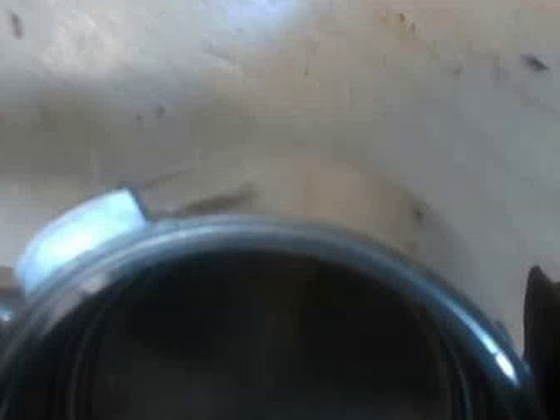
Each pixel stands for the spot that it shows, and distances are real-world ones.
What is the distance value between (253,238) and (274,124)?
0.101m

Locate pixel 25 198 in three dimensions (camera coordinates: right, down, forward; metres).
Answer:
(-0.051, -0.002, 0.203)

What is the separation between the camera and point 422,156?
0.192m

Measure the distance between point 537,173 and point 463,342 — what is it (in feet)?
0.321

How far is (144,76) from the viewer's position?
0.633 ft

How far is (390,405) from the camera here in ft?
0.431

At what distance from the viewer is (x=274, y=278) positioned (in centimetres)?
12.7

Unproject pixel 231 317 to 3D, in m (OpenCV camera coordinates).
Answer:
(-0.006, 0.013, 0.129)

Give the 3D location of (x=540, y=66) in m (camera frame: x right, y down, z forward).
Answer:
(0.047, -0.026, 0.184)

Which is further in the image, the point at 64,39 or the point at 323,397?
the point at 64,39

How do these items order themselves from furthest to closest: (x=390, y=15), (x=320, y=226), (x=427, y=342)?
1. (x=390, y=15)
2. (x=427, y=342)
3. (x=320, y=226)

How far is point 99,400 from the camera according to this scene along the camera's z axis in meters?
0.131

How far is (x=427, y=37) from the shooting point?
0.606 feet

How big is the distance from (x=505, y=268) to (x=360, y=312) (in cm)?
7.6

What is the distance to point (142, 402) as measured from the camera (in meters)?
0.133

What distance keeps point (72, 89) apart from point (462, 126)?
74 mm

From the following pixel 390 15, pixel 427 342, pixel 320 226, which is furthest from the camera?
pixel 390 15

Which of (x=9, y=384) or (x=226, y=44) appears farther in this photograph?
(x=226, y=44)

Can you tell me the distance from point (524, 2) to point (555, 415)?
3.64 inches

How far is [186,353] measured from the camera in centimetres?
13.2

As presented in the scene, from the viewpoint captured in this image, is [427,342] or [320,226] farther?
[427,342]

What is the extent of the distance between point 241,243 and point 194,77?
10.2cm

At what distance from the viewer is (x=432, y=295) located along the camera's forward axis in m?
0.097
